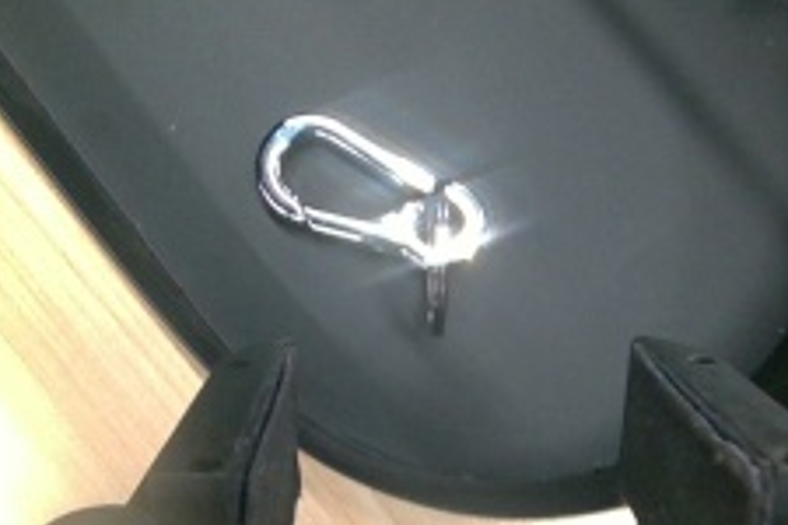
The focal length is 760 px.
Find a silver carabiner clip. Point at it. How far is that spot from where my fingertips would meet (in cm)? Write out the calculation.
Where the fingertips would meet: at (454, 397), depth ~ 11.2 cm
Silver carabiner clip: at (436, 229), depth ~ 16.1 cm
Forward = object depth - fingertip depth = 16.1 - 11.2 = 4.9 cm
Right of the fingertips ~ 0.0 cm
Down from the fingertips ~ -3.3 cm
Total distance = sqrt(forward**2 + right**2 + down**2) = sqrt(4.9**2 + 0.0**2 + (-3.3)**2) = 5.9 cm
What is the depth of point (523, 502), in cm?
14.5
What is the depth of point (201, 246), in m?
0.161
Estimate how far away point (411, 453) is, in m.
0.162
